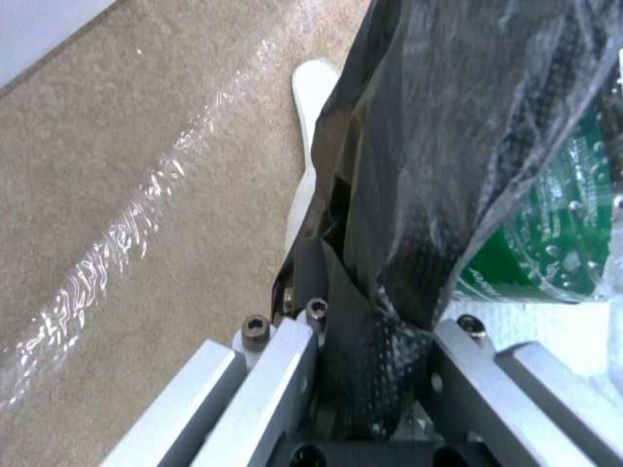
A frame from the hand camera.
Question: What is the distance between the camera and the spot at (158, 142)?
(A) 409 mm
(B) 223 mm
(C) 751 mm
(D) 1378 mm
Answer: A

Question: What is the distance between the camera and the spot at (278, 419)?
(A) 144 mm
(B) 70 mm
Answer: B

Question: What is the distance between the camera and the spot at (55, 373)?
(A) 684 mm
(B) 317 mm
Answer: B

Question: What is the distance between the camera and the spot at (146, 329)?
(A) 173 mm
(B) 358 mm
(C) 738 mm
Answer: B

Question: What is the distance between the camera and the spot at (354, 401)?
(A) 82 mm
(B) 128 mm
Answer: A

